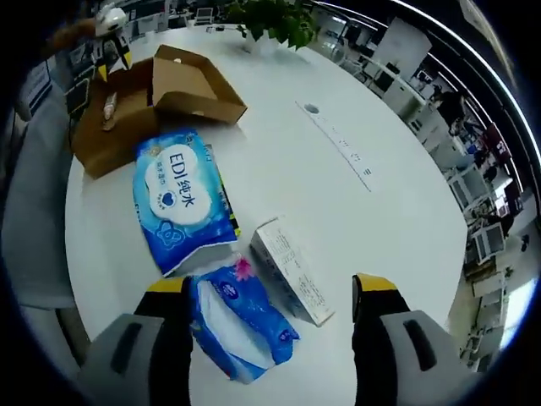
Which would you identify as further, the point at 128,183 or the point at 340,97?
the point at 340,97

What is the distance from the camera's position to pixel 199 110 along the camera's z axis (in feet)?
0.764

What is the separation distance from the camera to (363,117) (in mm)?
480

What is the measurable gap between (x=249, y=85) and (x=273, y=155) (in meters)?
0.260

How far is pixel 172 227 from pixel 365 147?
44.3cm

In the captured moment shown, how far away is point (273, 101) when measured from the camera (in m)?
0.387

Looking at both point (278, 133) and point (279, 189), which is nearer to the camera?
point (279, 189)

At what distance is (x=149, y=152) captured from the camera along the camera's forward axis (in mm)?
196

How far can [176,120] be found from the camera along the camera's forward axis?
293 millimetres

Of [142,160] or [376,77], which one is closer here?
[142,160]

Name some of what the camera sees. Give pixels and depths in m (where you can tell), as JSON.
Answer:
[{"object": "larger blue wipes pack", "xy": [177, 199], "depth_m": 0.187}, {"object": "shoe box", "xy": [127, 110]}, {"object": "soft blue tissue pack", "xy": [241, 320], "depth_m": 0.128}, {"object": "white carton", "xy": [292, 269], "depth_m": 0.158}]

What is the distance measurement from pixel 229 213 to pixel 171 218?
69 millimetres

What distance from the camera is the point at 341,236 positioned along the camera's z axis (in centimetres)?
25.9

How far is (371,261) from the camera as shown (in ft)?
0.821

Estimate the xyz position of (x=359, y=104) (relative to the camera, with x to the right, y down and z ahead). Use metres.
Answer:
(0.324, -0.352, 0.531)

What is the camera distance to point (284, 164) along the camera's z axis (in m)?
0.298

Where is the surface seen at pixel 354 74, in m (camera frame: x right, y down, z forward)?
(1.305, -1.969, 2.069)

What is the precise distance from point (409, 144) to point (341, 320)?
665 millimetres
